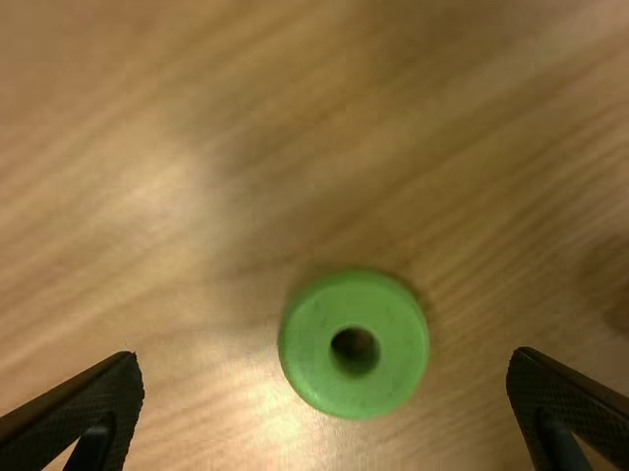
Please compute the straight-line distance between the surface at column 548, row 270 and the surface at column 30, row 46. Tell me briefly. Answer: Around 21.2 cm.
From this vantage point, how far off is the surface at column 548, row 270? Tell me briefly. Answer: Looks like 14.0 cm.
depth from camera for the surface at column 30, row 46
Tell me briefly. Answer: 14.5 cm, roughly.
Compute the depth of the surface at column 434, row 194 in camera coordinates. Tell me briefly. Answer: About 14.0 cm from the camera.
